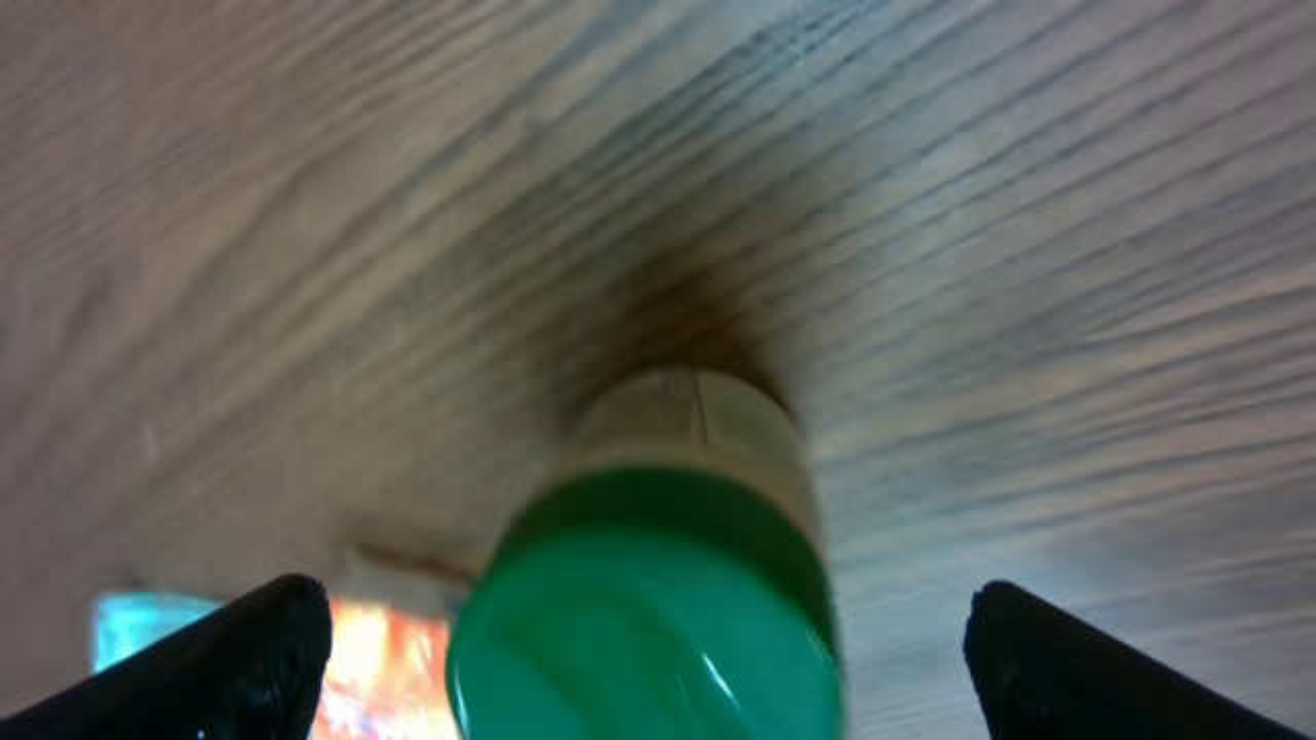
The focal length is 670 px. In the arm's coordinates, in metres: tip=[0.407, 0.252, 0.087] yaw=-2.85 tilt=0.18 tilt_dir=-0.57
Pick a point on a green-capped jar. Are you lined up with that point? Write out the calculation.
Green-capped jar: pixel (646, 625)
Where the gripper would land: (650, 611)
Offset right in the picture: about 0.000 m
Offset up in the picture: about 0.002 m
Picture right, in the arm's axes = (cos(yaw), sin(yaw)) = (cos(-2.85), sin(-2.85)) = (-0.958, -0.287)
Picture up, in the arm's axes = (-sin(yaw), cos(yaw)) = (0.287, -0.958)
Move = offset right * picture right + offset up * picture up = 0.000 * (-0.958, -0.287) + 0.002 * (0.287, -0.958) = (0.001, -0.002) m
Target = tip + move = (0.407, 0.252) + (0.001, -0.002) = (0.408, 0.250) m
Length of the move = sqrt(0.001^2 + (-0.002)^2) = 0.002 m
Lined up (within 0.02 m)? 0.002 < 0.02, so yes
